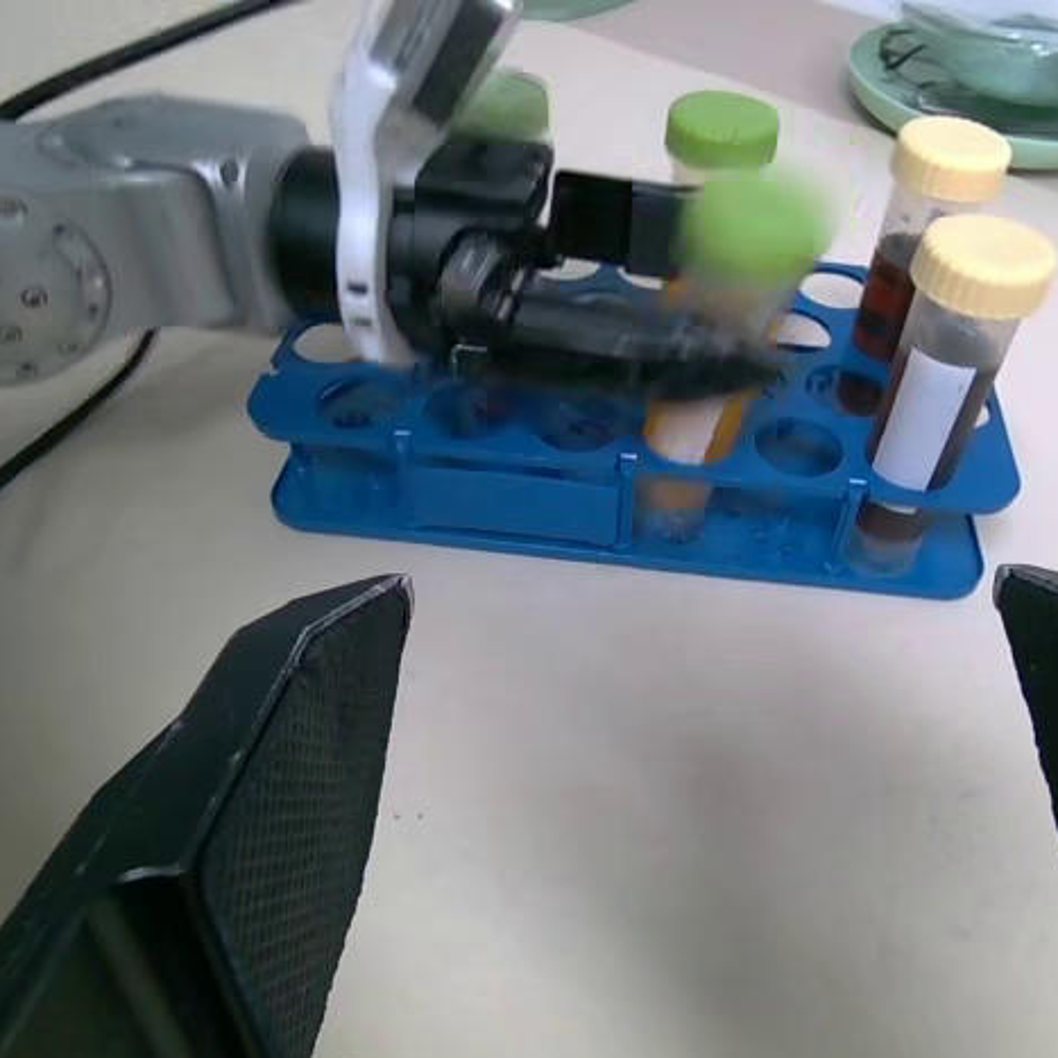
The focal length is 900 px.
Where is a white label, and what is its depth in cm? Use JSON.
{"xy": [932, 395], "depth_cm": 24.0}
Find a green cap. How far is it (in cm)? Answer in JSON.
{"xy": [719, 130], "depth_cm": 26.1}
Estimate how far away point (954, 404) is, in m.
0.239
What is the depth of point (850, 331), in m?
0.317
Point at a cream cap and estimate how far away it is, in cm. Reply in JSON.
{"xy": [986, 266], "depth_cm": 21.5}
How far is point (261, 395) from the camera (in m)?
0.278
